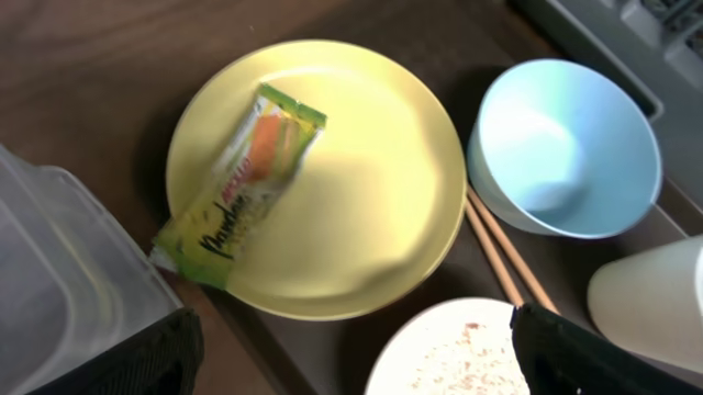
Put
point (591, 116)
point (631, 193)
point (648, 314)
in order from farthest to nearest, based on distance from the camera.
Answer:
point (591, 116), point (631, 193), point (648, 314)

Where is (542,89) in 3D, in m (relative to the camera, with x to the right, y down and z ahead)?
(0.133, -0.077, 0.250)

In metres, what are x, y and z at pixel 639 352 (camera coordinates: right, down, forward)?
(0.176, 0.095, 0.217)

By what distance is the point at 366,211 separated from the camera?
23.9 cm

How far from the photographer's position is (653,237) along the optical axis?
0.261 meters

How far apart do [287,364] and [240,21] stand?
0.248 metres

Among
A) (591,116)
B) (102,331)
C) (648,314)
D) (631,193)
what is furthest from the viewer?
(591,116)

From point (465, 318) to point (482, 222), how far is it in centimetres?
7.8

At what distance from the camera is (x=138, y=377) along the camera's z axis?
0.071m

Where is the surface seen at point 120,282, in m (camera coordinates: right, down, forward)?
(-0.135, 0.049, 0.203)

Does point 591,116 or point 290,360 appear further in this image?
point 591,116

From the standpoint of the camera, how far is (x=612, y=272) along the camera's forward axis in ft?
0.734

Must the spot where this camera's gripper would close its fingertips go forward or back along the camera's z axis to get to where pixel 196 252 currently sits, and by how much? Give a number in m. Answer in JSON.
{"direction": "forward", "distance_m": 0.095}

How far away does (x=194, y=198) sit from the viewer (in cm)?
20.1

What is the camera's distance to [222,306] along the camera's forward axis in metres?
0.213

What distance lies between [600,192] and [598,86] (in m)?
0.072

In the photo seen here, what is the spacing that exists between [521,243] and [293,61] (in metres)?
0.204

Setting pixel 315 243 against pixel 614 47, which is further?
pixel 614 47

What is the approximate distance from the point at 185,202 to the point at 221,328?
77 mm

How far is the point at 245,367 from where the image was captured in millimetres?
206

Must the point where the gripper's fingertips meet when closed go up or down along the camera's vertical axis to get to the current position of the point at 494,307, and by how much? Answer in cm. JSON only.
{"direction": "down", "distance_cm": 2.6}

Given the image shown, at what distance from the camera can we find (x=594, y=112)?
24.6cm

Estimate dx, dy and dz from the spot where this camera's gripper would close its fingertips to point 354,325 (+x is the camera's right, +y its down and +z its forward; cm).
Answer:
(0.1, 4.4, 12.3)

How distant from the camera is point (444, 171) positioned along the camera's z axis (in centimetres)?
24.5

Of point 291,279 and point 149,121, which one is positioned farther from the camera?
point 149,121

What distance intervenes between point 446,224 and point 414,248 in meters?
0.026

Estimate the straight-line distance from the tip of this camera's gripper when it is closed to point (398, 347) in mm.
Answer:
109
